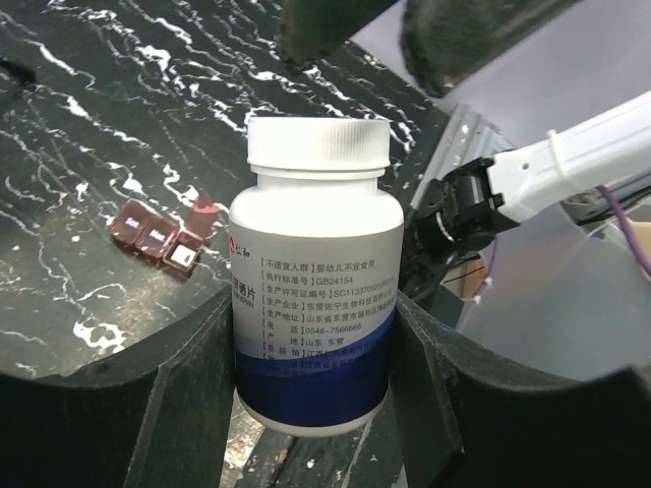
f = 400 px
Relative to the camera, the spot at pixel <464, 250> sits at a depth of 0.473 metres.
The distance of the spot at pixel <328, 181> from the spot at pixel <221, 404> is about 0.069 metres.
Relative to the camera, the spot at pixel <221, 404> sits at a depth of 0.113 metres.
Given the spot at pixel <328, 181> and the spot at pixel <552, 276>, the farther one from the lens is the spot at pixel <552, 276>.
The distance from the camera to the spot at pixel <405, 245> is 0.520 metres.
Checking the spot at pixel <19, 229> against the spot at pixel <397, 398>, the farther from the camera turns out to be the spot at pixel <19, 229>.
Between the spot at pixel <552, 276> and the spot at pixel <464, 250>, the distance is 0.255 metres.
